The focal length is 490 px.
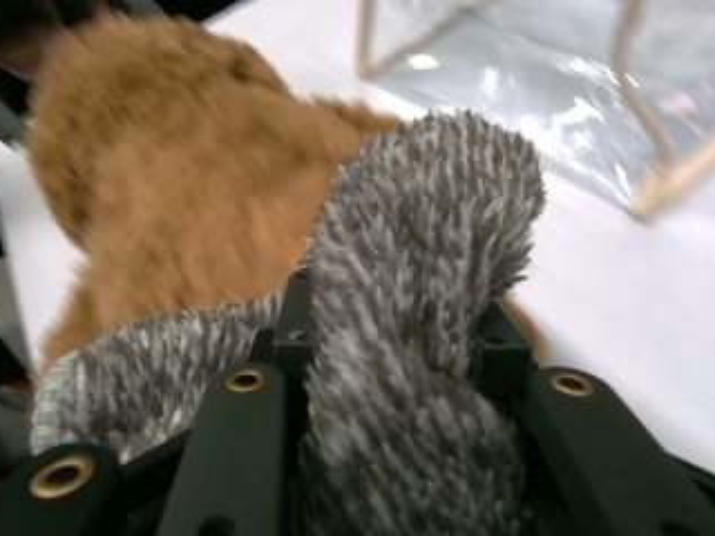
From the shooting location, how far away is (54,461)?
57mm

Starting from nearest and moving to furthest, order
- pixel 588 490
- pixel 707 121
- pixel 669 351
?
pixel 588 490
pixel 669 351
pixel 707 121

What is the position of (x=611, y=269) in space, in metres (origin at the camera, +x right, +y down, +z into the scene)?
(0.116, 0.001, 0.228)

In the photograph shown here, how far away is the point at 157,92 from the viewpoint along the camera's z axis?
0.200 meters

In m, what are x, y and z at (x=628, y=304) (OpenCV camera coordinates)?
(0.116, 0.016, 0.214)

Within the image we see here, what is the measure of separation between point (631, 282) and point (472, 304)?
0.172m

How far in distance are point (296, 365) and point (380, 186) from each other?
3.6cm

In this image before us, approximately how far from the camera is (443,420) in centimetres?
6.7

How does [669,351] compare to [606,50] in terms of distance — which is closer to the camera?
[669,351]

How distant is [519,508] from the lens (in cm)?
6.8

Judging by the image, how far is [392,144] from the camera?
0.316ft

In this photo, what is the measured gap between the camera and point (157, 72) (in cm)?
20.1

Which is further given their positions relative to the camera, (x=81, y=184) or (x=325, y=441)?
(x=81, y=184)

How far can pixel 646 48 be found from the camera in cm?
33.0

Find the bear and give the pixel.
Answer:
(161, 146)

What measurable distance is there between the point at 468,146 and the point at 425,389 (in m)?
0.048

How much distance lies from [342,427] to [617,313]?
18.3cm

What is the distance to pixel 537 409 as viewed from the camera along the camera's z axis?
0.069 metres
